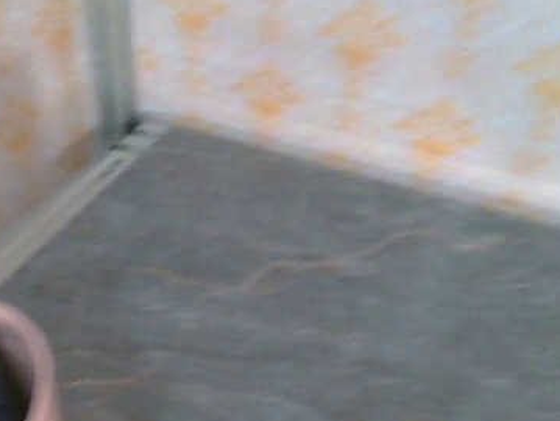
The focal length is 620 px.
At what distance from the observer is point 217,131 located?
1.855 feet

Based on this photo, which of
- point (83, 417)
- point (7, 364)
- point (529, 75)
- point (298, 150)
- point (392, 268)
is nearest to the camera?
point (7, 364)

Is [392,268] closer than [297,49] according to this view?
Yes

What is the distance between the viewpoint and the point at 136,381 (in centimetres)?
33.6

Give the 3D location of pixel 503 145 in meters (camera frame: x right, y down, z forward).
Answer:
(0.166, -0.047, 0.494)

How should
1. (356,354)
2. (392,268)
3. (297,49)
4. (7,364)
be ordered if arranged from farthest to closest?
(297,49) → (392,268) → (356,354) → (7,364)

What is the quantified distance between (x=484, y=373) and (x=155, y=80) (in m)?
0.381

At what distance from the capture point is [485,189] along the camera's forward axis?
509 mm

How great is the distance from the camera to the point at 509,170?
1.647 ft

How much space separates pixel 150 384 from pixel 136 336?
0.038m

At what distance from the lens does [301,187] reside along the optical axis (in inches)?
19.76

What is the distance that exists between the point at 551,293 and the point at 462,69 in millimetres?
172

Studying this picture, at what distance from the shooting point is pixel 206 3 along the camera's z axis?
1.699 ft

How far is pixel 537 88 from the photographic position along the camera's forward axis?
1.524ft

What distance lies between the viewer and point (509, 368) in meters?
0.369

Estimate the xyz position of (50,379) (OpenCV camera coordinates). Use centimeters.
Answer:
(-8.1, 6.0, 20.5)

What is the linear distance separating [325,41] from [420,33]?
2.82 inches

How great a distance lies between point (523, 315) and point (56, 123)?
39.1 centimetres

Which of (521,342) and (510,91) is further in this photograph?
(510,91)

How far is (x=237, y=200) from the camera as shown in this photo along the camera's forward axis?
0.483 m

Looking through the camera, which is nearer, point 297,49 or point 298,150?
point 297,49

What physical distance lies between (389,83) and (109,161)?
236 mm

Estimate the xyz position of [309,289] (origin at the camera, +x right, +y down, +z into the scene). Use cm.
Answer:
(1.9, 5.3, 41.0)
